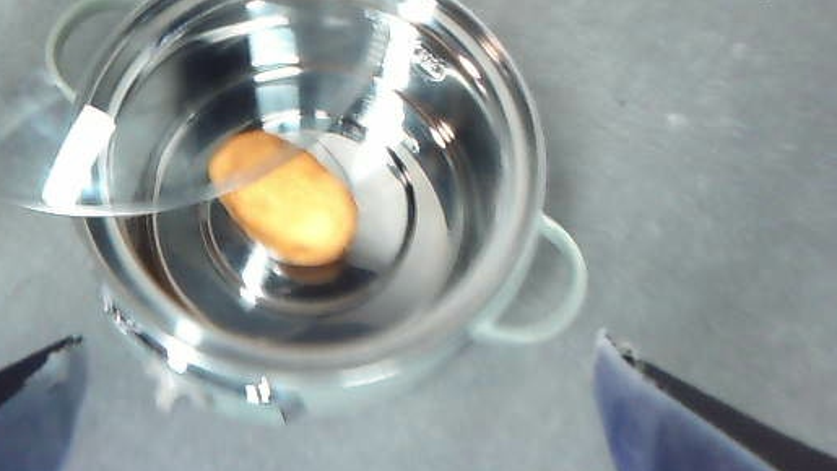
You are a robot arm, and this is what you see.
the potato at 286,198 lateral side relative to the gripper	Left.
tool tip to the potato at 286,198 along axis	250 millimeters.
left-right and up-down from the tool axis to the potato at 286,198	Left by 36 millimeters and down by 60 millimeters.
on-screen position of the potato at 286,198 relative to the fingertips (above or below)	Above.
